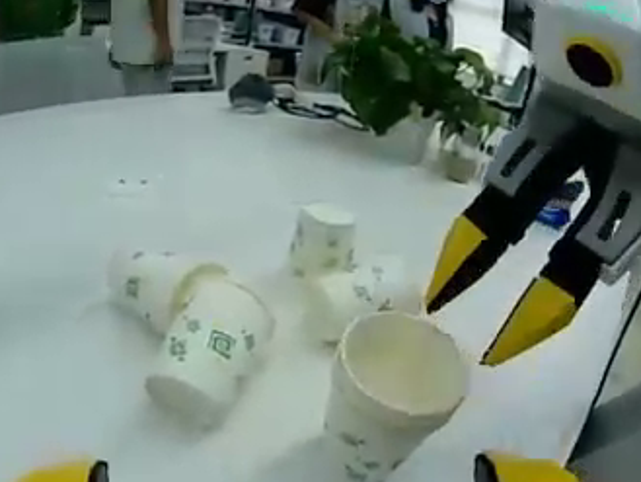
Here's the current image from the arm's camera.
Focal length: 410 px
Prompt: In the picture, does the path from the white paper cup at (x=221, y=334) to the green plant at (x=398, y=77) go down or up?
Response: Up

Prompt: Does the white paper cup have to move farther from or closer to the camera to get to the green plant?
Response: Farther

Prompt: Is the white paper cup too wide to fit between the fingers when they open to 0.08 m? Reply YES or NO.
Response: NO

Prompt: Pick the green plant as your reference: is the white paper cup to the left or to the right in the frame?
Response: Left

